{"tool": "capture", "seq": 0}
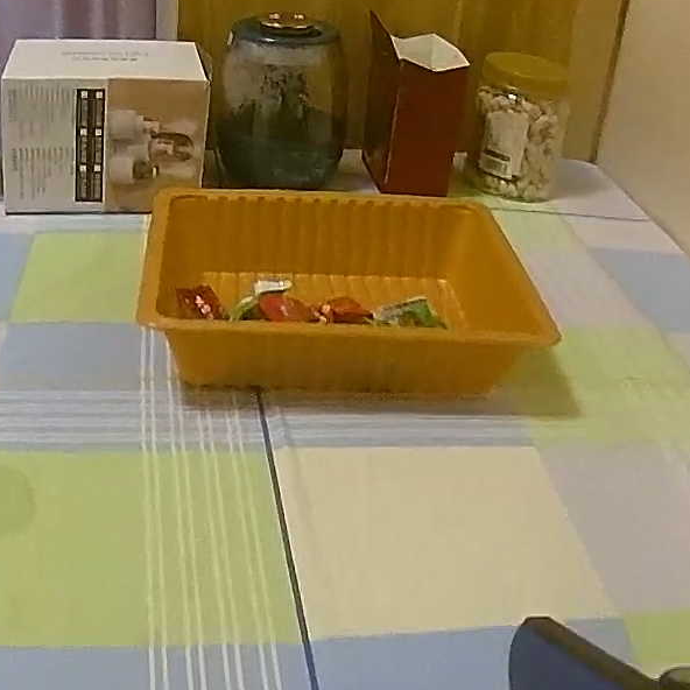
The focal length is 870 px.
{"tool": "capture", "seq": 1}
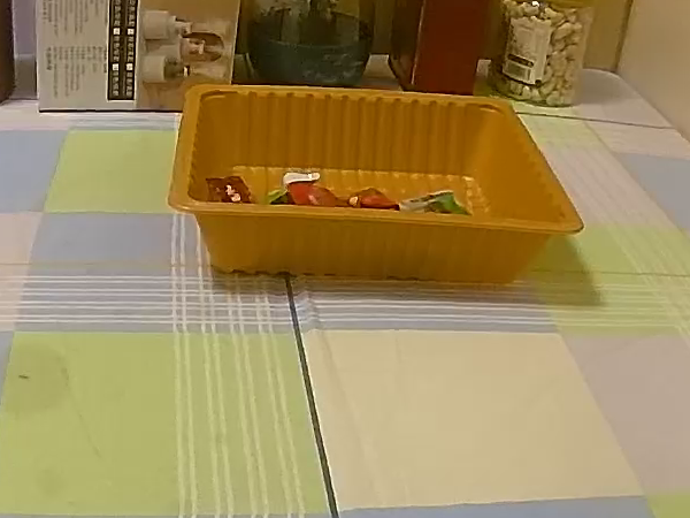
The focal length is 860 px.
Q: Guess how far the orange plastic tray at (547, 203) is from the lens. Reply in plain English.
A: The orange plastic tray at (547, 203) appears at a camera distance of 57 cm.
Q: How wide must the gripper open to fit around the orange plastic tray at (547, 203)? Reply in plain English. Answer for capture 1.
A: The orange plastic tray at (547, 203) is roughly 27 cm across.
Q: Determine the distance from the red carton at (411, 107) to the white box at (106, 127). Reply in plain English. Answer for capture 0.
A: The real-world distance between the red carton at (411, 107) and the white box at (106, 127) is approximately 28 cm.
